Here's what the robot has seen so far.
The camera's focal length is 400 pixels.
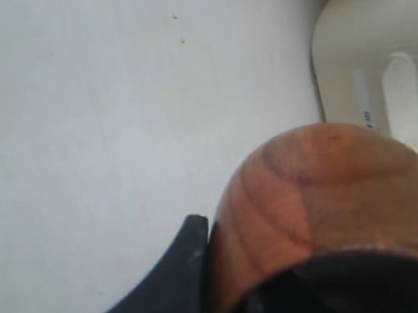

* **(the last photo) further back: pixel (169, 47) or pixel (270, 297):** pixel (169, 47)
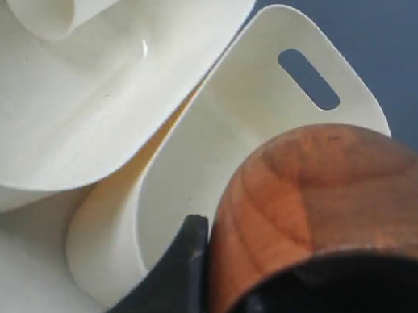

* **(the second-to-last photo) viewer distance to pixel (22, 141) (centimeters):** 25
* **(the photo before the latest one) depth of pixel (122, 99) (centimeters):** 26
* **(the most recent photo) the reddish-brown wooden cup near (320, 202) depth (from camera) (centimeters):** 9
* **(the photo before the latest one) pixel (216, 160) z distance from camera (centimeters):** 28
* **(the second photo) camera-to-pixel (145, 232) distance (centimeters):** 34
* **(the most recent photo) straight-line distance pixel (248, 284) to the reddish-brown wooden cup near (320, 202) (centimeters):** 2
